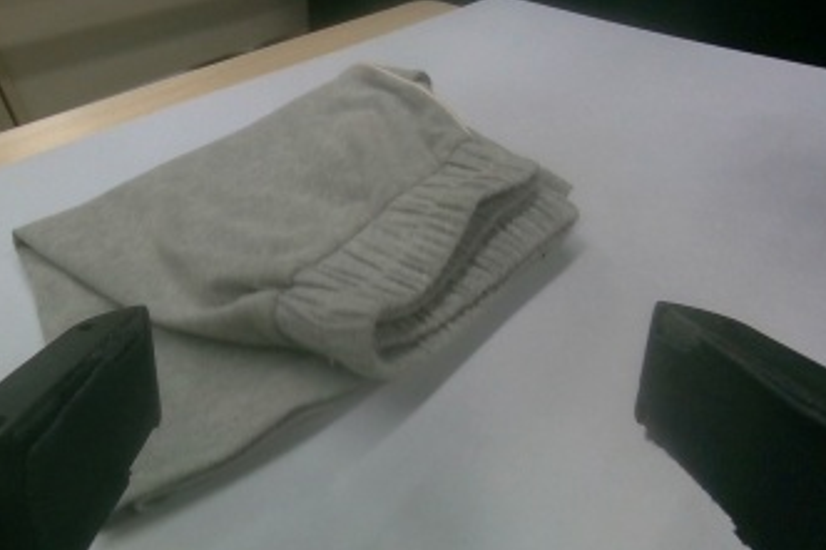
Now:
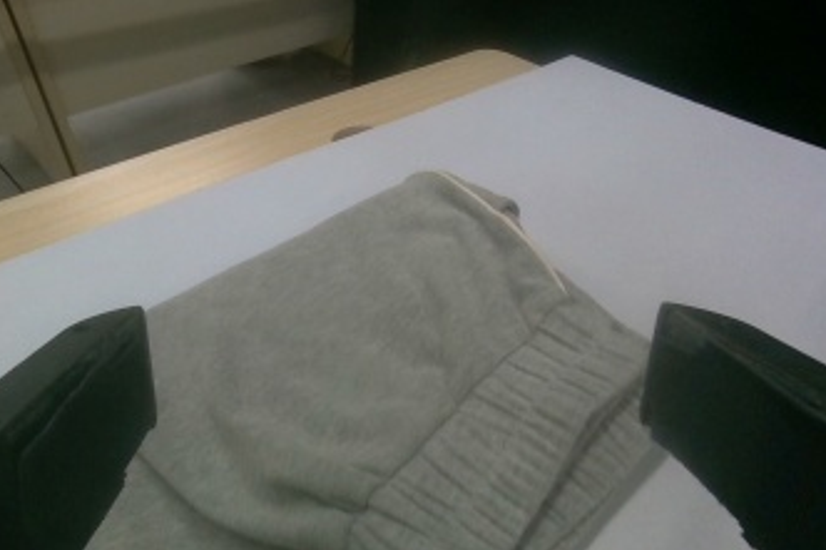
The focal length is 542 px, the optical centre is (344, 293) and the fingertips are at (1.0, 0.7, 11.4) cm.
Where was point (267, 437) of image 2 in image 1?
[207, 253]
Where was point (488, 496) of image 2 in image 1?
[397, 268]
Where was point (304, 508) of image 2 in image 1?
[239, 299]
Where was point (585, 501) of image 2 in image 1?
[486, 278]
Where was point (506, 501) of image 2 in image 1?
[411, 270]
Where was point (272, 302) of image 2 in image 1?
[215, 175]
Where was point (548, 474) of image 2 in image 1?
[447, 247]
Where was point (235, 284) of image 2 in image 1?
[181, 166]
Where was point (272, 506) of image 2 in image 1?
[213, 307]
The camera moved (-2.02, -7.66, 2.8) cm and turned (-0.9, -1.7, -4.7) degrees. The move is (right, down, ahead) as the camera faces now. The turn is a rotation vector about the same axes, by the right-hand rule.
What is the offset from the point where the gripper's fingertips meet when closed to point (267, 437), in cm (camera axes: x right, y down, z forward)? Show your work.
Match in image 1: (207, 253)
Lens distortion: small
Without the rotation = (207, 253) rotated by (0.9, 1.7, 4.7) degrees = (228, 234)
Disparity in y = 234 − 437 = -203 px
Pixels from centre = 234 − 293 = -59 px
Depth = (focal length × move down − pixels from centre × move ahead) / disparity = (542 × (-7.66) − (-59) × 2.8) / (-203) = (-4151.72 − (-165.2)) / (-203) = -3986.52 / (-203) = 19.6 cm
Right of the camera = (x − centre x) × depth / focal length = (267 − 344) × 19.6 / 542 = -2.8 cm
Down from the camera = (y − centre y) × depth / focal length = (437 − 293) × 19.6 / 542 = 5.2 cm
From the fingertips = (right, down, depth) − fingertips = (-2.8, 5.2, 19.6) − (1.0, 0.7, 11.4) = (-3.8, 4.5, 8.2) cm
If I closed now, would that point be between the fingertips? no
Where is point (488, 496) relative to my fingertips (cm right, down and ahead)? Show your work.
Match in image 1: (397, 268)
Lens distortion: small
Without the rotation = (397, 268) rotated by (0.9, 1.7, 4.7) degrees = (416, 264)
Disparity in y = 264 − 496 = -232 px
Pixels from centre = 264 − 293 = -29 px
Depth = (focal length × move down − pixels from centre × move ahead) / disparity = (542 × (-7.66) − (-29) × 2.8) / (-232) = (-4151.72 − (-81.2)) / (-232) = -4070.52 / (-232) = 17.5 cm
Right of the camera = (x − centre x) × depth / focal length = (488 − 344) × 17.5 / 542 = 4.6 cm
Down from the camera = (y − centre y) × depth / focal length = (496 − 293) × 17.5 / 542 = 6.6 cm
From the fingertips = (right, down, depth) − fingertips = (4.6, 6.6, 17.5) − (1.0, 0.7, 11.4) = (3.6, 5.9, 6.1) cm
If I closed now, would that point be between the fingertips? no
